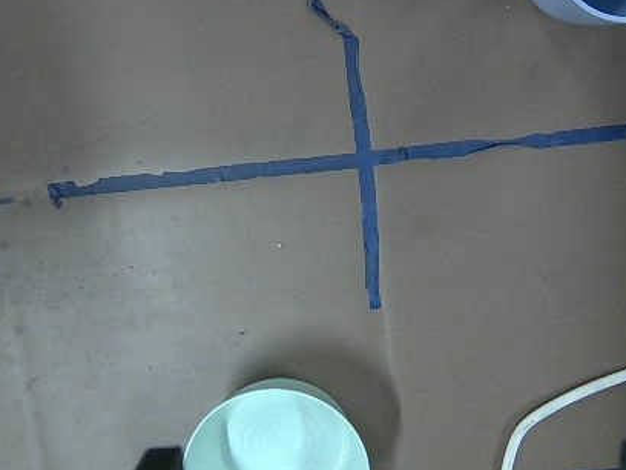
depth at pixel x=183, y=11 - 17.5 in
depth at pixel x=571, y=66 - 17.2 in
depth at pixel x=332, y=360 - 19.2 in
depth at pixel x=591, y=435 - 19.2 in
depth at pixel x=299, y=103 - 17.8 in
